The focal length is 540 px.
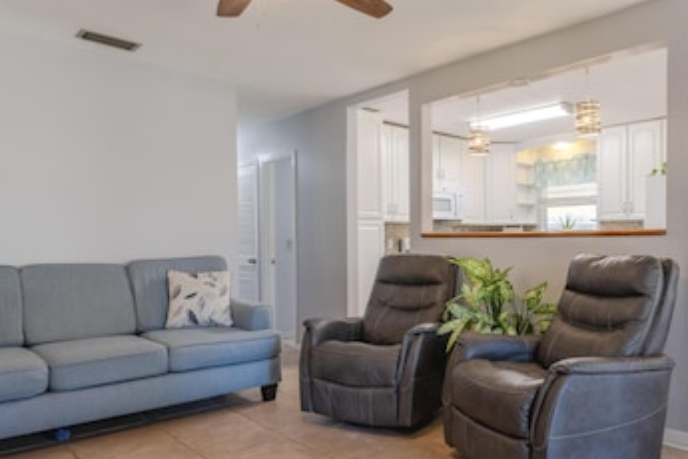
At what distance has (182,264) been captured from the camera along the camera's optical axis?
14.2 feet

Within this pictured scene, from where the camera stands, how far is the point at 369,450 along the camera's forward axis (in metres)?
2.78

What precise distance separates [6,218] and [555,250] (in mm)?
3605

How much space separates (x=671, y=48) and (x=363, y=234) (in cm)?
314

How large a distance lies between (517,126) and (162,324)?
4.13 m

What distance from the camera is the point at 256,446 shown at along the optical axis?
296cm

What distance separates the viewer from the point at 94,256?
4292 mm

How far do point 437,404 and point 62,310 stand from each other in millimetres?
2473

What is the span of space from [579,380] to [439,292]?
1.52 meters

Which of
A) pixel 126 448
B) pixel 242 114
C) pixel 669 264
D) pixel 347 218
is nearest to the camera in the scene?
pixel 669 264

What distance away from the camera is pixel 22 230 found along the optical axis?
406cm

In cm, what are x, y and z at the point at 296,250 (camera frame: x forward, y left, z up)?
(583, 44, -23)

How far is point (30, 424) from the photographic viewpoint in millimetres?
3058

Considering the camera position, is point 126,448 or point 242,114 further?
point 242,114

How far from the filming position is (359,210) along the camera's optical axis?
517 cm

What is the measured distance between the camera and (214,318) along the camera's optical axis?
13.1 ft

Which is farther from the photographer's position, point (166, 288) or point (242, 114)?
point (242, 114)

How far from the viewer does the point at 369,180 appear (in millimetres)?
5311

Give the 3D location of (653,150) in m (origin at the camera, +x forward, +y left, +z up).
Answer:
(5.31, -3.31, 0.85)

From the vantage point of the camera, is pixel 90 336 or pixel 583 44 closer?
pixel 583 44

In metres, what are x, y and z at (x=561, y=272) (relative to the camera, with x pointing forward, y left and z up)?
(3.30, -1.43, -0.28)

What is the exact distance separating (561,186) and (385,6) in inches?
192

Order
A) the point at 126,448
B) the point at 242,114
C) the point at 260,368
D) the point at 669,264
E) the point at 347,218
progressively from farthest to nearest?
1. the point at 242,114
2. the point at 347,218
3. the point at 260,368
4. the point at 126,448
5. the point at 669,264
